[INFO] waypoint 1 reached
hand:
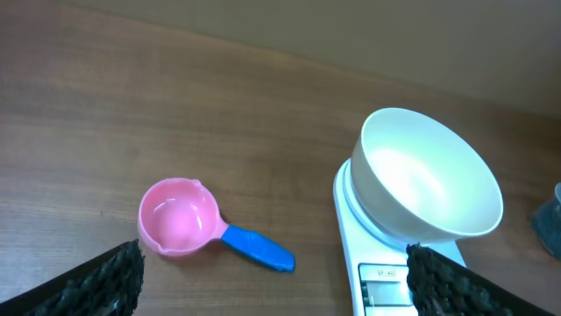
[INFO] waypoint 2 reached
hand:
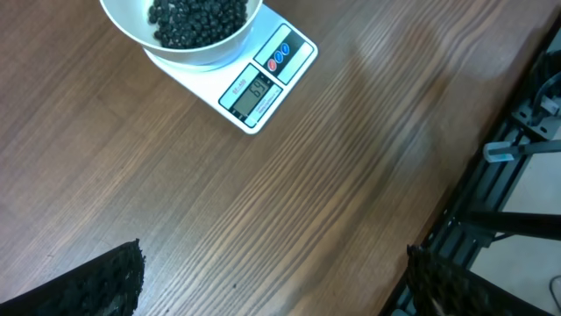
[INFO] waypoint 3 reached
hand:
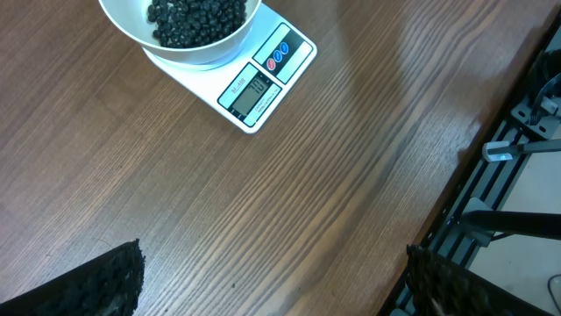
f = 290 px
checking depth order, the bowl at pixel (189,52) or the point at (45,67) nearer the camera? the bowl at pixel (189,52)
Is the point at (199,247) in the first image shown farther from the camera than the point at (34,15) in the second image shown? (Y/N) N
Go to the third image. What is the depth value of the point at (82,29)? 14.5 in
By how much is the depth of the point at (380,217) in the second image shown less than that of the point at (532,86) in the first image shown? 10.8 in
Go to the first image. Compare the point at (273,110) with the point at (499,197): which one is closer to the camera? the point at (499,197)
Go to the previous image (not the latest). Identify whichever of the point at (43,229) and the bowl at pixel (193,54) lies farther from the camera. the point at (43,229)
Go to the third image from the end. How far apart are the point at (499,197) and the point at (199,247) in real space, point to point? 12.4 in
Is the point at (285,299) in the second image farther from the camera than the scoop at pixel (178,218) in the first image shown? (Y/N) Y
